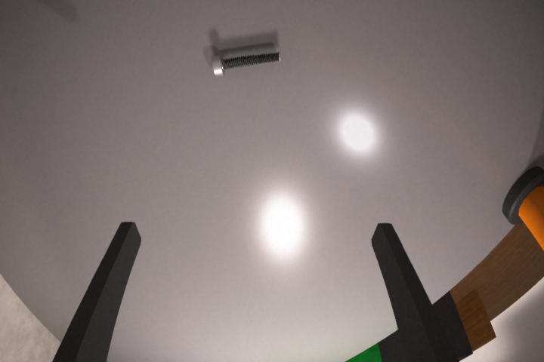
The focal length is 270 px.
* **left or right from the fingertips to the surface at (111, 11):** left
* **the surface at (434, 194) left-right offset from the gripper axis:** right by 7 inches
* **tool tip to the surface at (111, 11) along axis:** 5 inches
